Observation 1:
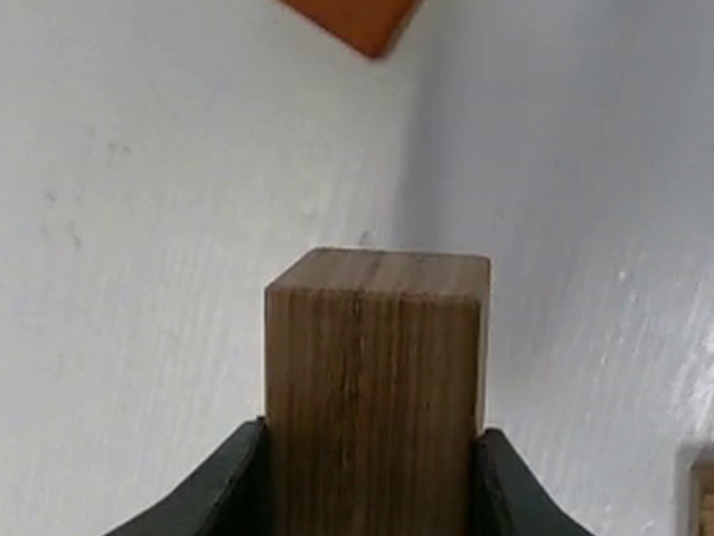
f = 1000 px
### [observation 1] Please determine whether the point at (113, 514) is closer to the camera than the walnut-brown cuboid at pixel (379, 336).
Nope

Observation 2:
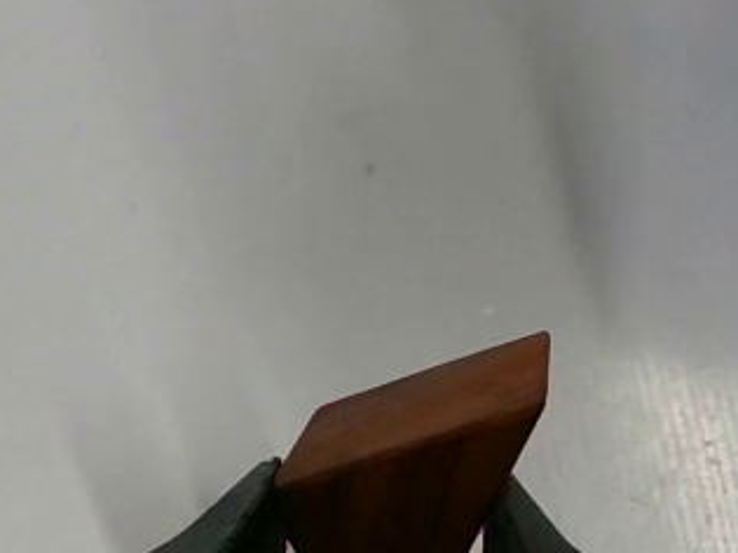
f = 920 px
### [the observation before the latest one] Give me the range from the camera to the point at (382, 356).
14 cm

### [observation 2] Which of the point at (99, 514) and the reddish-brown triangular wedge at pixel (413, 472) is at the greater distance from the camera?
The point at (99, 514)

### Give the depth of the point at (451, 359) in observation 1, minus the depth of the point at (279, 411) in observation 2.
-17 cm

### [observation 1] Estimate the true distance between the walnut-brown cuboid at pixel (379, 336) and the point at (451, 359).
1 cm

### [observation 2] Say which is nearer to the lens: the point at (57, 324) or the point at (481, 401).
The point at (481, 401)

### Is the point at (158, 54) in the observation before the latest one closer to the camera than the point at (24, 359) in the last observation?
Yep

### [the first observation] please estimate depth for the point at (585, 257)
21 cm

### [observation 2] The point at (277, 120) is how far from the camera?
29 cm

